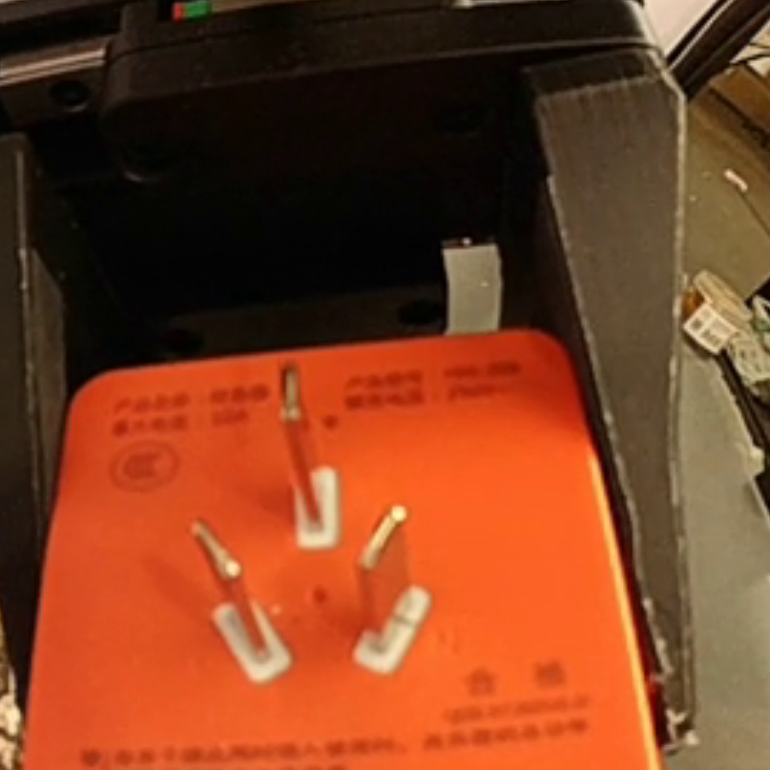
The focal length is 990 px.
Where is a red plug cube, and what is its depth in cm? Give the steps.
Position in the image: (330, 599)
Edge pixels: (37, 624), (626, 590)
Size in the image = √((626 - 37)² + (624 - 590)²) = 590 px
Real size ≈ 5.9 cm
Distance from the camera = focal length × real size / size in the image = 990 × 5.9 / 590 = 9.9 cm
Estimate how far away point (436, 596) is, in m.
0.094
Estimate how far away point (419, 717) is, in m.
0.086
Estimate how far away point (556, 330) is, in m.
0.116
